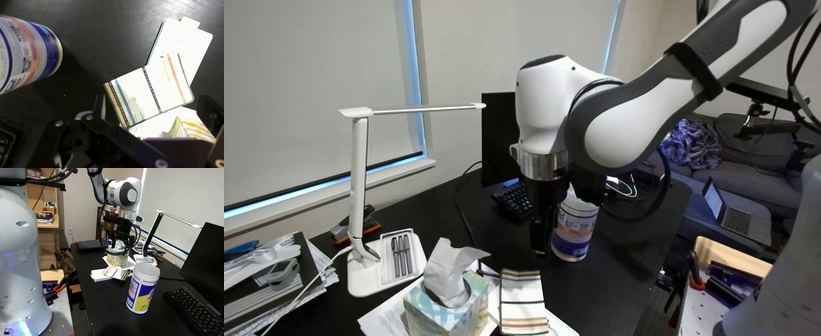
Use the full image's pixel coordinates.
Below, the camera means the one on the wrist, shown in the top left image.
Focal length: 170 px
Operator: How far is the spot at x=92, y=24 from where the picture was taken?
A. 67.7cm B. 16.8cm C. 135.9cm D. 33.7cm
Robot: D
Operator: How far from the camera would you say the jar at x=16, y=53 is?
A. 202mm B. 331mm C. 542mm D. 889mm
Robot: A
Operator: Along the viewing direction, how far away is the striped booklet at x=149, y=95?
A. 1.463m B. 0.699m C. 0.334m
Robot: C
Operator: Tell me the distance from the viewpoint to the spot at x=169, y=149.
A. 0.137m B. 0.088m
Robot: B
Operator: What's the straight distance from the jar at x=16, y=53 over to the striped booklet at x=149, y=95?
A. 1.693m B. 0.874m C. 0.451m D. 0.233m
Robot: D
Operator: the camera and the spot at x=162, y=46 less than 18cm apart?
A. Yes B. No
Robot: B
